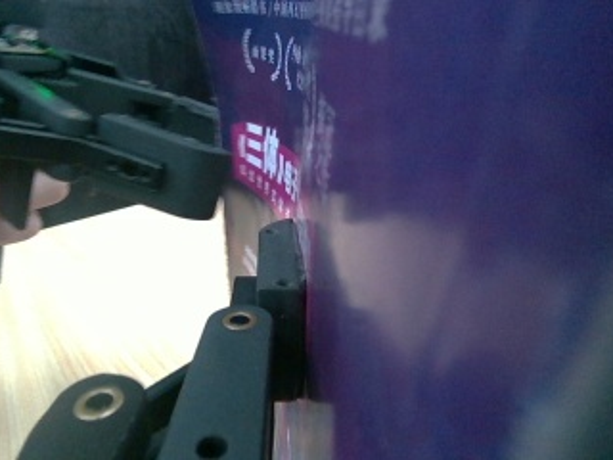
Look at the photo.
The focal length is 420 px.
nearer the camera, the surface at (288, 338) or the surface at (232, 384): surface at (232, 384)
real distance the surface at (288, 338) to the surface at (188, 321) (cm): 28.3
the surface at (125, 311) or the surface at (87, 23) nearer camera: surface at (125, 311)
the surface at (69, 276) depth (from camera) (cm): 38.9
depth at the surface at (188, 321) (cm): 35.0
